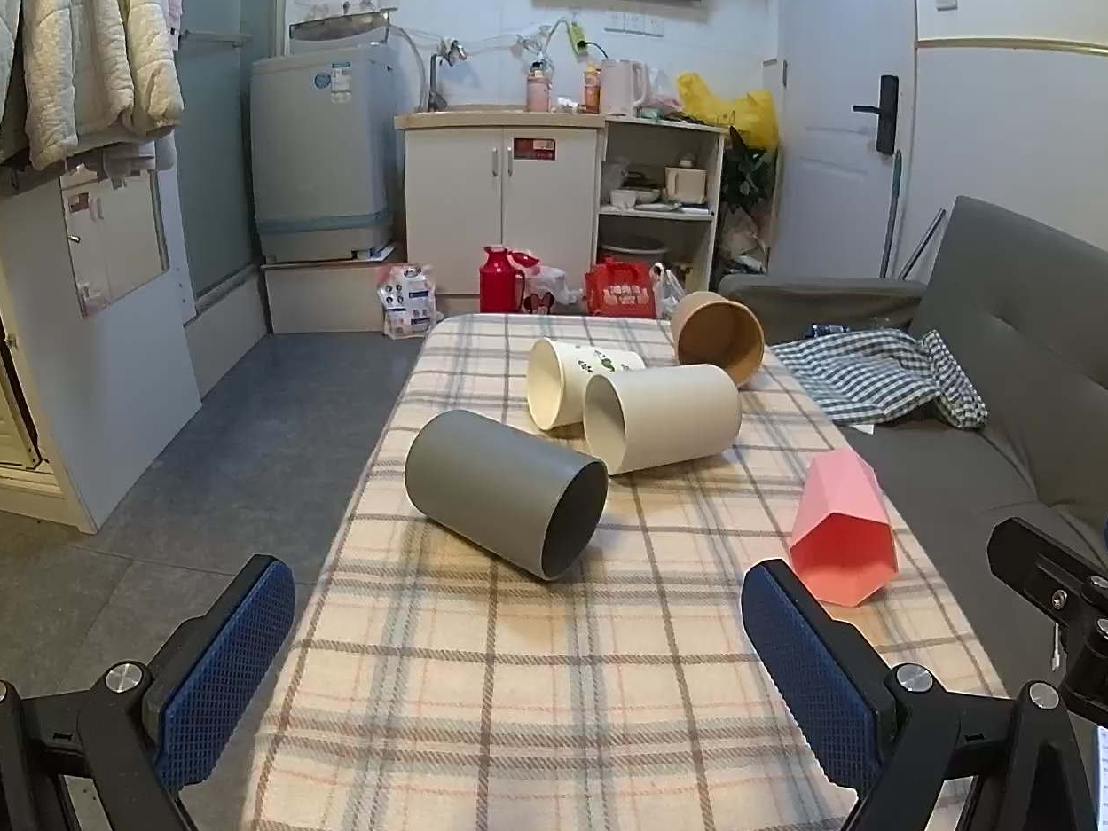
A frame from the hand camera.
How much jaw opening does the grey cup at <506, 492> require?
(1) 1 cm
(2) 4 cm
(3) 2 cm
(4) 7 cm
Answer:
4
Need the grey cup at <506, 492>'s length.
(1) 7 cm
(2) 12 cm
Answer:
2
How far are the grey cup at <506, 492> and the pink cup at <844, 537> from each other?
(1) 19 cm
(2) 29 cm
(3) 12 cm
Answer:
1
